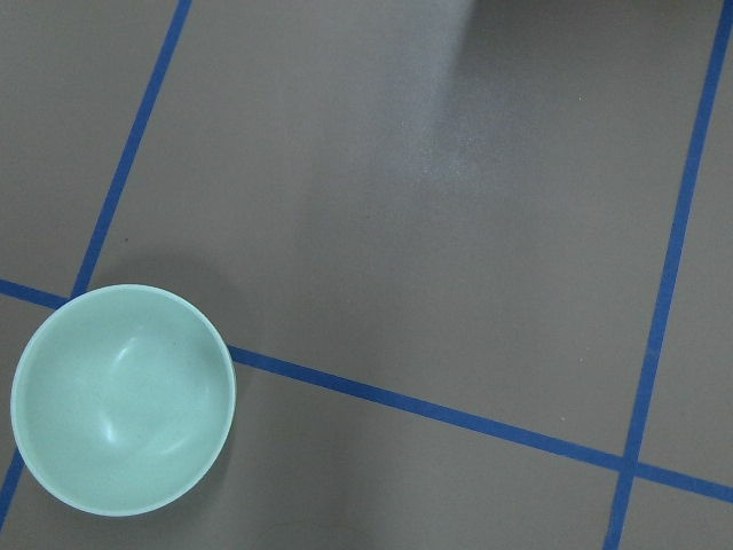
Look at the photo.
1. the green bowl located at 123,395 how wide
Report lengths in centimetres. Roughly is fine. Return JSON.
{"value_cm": 13}
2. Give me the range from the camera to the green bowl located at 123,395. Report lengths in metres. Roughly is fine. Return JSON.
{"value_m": 0.36}
